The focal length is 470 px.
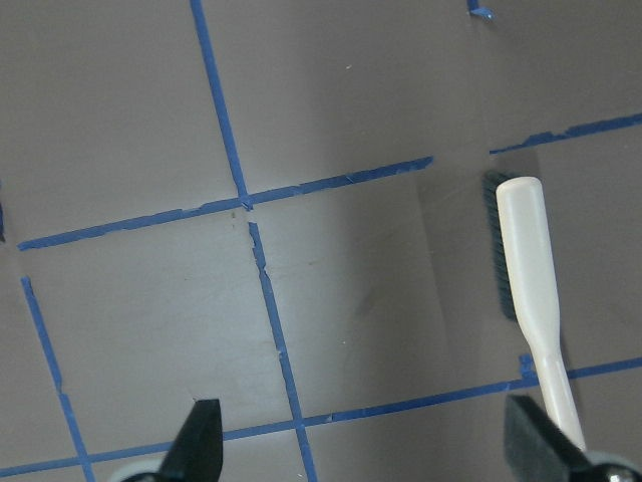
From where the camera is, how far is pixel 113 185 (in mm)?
452

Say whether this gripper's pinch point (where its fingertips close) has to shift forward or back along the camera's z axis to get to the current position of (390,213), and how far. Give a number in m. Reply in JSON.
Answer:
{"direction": "forward", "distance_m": 0.290}

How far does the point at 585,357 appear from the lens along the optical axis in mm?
471

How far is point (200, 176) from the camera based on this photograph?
0.45 meters

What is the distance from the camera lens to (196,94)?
435 mm

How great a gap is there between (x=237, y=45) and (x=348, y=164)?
14.9cm

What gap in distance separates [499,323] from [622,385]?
0.14 metres

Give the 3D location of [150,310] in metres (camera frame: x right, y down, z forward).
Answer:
(-0.176, 0.069, 0.473)

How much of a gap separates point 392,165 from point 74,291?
0.34 meters

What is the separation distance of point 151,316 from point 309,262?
0.17 metres

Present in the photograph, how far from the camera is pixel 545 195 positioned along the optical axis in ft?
1.46

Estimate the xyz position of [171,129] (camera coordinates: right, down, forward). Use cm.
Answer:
(-14.5, -10.8, 44.1)

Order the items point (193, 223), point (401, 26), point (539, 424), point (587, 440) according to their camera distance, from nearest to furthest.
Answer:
point (539, 424)
point (401, 26)
point (193, 223)
point (587, 440)

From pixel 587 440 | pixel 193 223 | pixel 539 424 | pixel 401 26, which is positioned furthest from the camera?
pixel 587 440

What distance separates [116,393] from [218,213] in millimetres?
222

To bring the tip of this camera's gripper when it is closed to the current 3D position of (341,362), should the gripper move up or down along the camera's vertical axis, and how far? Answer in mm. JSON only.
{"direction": "down", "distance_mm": 65}

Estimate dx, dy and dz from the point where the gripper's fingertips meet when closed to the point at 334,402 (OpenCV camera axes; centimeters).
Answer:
(-0.1, 10.9, 32.6)

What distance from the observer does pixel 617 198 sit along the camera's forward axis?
1.452 ft

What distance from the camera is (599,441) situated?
48.6 cm

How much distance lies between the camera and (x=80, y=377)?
1.600 ft

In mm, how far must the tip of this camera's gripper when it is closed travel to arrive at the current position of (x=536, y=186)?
304

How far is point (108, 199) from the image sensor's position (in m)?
0.45

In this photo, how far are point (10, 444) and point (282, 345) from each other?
0.32 m

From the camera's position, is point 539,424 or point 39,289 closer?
point 539,424

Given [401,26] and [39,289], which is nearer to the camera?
[401,26]

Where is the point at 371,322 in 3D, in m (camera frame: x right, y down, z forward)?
(0.048, 0.081, 0.471)

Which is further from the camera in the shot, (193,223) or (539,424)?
(193,223)
